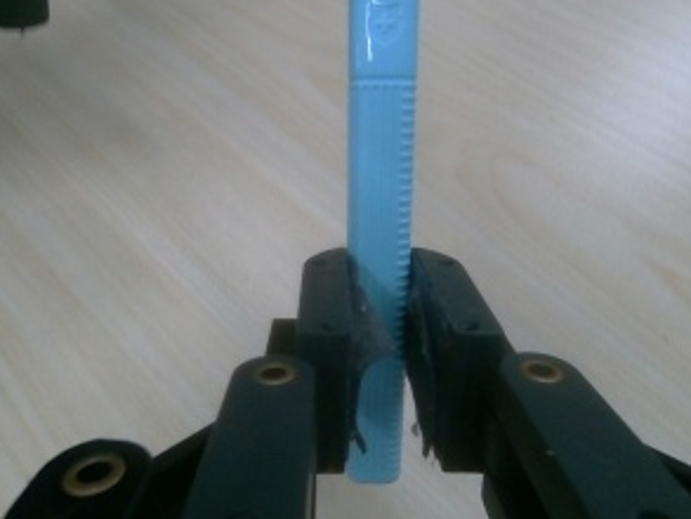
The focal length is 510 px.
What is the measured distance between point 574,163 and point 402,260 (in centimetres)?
14.9

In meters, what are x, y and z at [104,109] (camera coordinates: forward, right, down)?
(0.213, -0.102, -0.063)

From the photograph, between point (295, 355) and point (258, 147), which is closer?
point (295, 355)

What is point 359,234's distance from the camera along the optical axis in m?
0.08

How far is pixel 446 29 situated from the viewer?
0.24 m

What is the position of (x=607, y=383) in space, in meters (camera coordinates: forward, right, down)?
(0.161, 0.081, 0.039)

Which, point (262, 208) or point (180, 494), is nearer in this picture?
point (180, 494)

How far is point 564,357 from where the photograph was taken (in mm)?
165

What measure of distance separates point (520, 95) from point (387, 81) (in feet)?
0.55

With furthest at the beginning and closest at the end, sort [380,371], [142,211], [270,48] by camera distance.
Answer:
[270,48]
[142,211]
[380,371]

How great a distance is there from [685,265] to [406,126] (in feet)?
0.51

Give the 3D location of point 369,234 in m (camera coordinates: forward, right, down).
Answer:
(0.082, 0.004, -0.004)

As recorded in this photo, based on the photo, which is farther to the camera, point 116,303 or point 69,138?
point 69,138

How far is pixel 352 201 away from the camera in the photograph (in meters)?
0.08

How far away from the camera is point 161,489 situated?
0.06m

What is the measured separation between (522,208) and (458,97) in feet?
0.20

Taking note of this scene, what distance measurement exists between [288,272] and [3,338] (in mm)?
96

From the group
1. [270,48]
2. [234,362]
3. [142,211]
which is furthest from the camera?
[270,48]

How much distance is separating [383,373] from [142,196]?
14.0 centimetres

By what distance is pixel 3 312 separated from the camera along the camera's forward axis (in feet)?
0.55

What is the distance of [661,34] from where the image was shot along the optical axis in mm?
242

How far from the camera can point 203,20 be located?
242 mm

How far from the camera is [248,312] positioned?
170 millimetres
